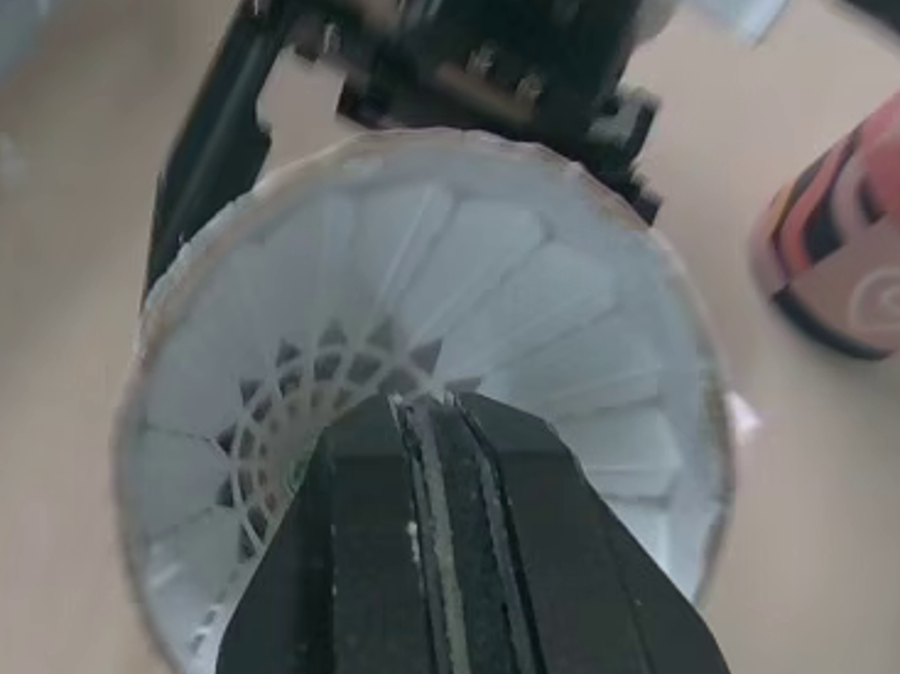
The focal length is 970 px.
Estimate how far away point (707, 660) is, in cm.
6.3
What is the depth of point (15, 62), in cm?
25.4
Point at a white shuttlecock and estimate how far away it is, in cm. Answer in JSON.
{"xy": [400, 261], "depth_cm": 11.8}
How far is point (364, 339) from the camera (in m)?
0.122
